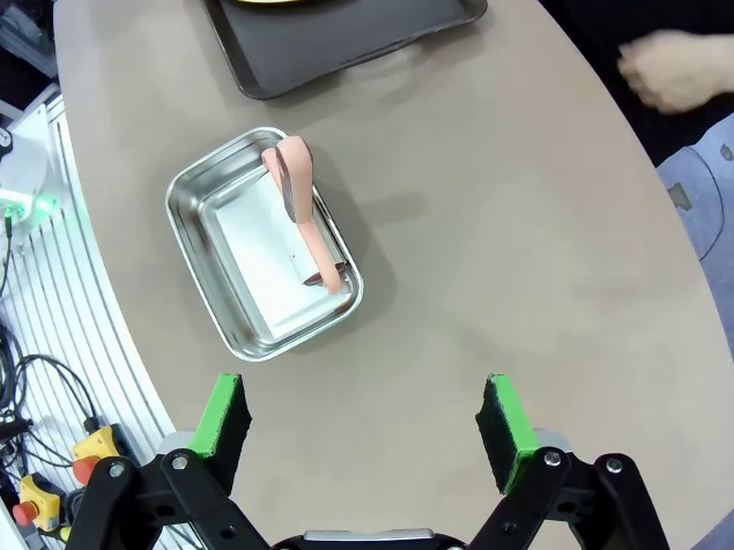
The surface at 446,109 lies at roughly 39.9 cm from the camera.
The surface at 267,245 lies at roughly 39.1 cm from the camera.
The surface at 606,328 lies at roughly 37.2 cm from the camera.
The surface at 227,357 lies at roughly 38.4 cm from the camera.
The surface at 111,426 lies at roughly 51.2 cm from the camera.
